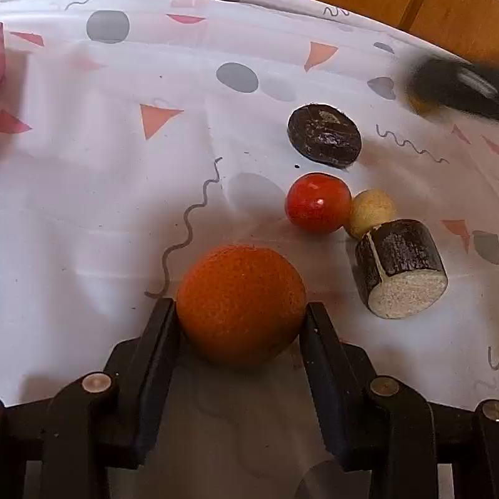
- With depth measured from the camera, does `depth(the orange at 239,306) > depth(the dark round fruit at 324,135)` hold?
- no
- Suppose the pale ball got nudged directly away from the orange at 239,306. Would it move to the right or left in the image?
- right
- Which side of the orange at 239,306 is the red tomato at 317,203 not on, right or left?
- left
- When handing tools across in bottom-to-top image order, which of the pale ball or the dark round fruit at 324,135 passes over first?
- the pale ball
- Under the convention that brightness falls off with distance from the lens in a depth image, which object shows up more brightly, the pale ball or the orange at 239,306?
- the orange
- If the pale ball were slid straight up to the top edge of the photo, would it still be in the right half?
- yes
